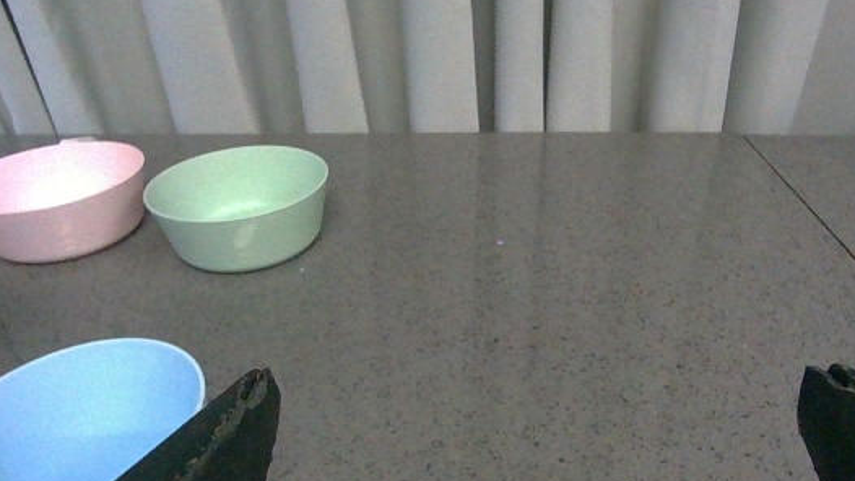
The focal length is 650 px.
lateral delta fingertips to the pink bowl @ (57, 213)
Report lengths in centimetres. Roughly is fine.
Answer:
left by 27
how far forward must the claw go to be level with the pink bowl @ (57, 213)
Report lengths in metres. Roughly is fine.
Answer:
0.28
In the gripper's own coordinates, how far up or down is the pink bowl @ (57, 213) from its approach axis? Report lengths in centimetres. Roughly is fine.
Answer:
down by 12
